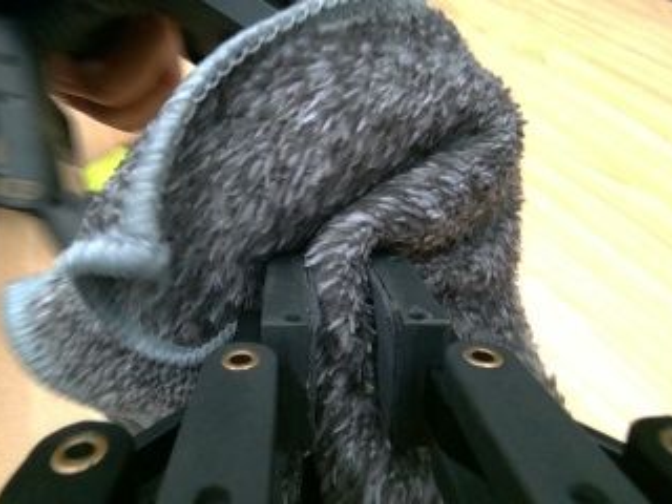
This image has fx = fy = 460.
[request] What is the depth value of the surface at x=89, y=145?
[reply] 301 millimetres.
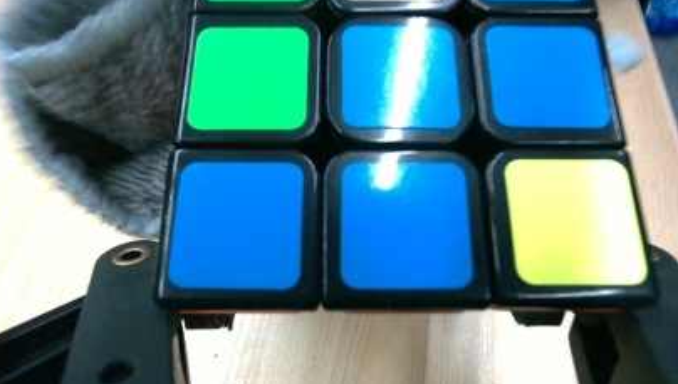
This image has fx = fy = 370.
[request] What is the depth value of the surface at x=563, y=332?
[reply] 140 millimetres.
